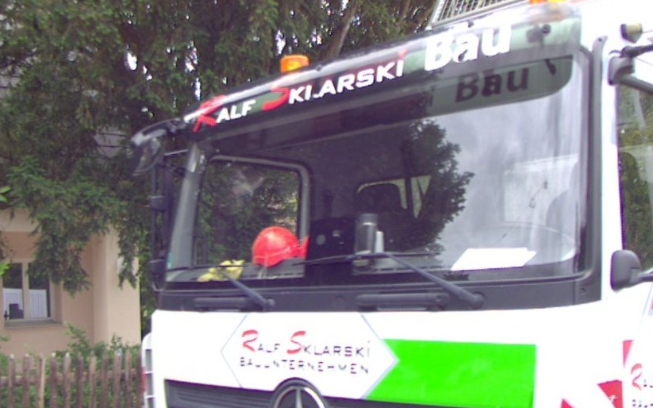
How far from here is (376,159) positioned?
4.80m

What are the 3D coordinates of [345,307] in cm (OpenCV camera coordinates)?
(7, 37, 294)

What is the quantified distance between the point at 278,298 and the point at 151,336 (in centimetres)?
91

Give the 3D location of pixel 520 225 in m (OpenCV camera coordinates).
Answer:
(0.67, 0.08, 2.88)

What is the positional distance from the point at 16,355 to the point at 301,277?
3050 millimetres

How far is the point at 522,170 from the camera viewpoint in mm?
5837

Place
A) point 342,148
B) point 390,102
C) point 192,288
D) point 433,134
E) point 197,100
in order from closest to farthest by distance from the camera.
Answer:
point 390,102, point 192,288, point 197,100, point 433,134, point 342,148

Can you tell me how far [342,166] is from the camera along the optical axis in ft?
16.1

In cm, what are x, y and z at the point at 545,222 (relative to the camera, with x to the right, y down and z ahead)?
(75, 7, 286)

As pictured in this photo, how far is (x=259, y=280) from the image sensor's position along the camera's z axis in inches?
127

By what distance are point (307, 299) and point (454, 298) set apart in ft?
2.11

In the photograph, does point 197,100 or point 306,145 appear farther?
point 306,145

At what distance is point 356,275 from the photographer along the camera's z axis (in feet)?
9.75

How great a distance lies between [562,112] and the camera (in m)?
4.13

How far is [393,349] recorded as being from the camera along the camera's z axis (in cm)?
280

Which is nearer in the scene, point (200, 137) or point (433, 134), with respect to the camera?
point (200, 137)

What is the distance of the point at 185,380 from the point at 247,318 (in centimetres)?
51

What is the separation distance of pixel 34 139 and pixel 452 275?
20.9ft

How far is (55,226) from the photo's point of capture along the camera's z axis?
656 cm

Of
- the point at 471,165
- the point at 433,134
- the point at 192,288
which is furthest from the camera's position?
the point at 433,134

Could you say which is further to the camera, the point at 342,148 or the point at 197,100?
the point at 342,148

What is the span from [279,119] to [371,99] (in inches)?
18.2

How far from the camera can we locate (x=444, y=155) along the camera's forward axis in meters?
4.42
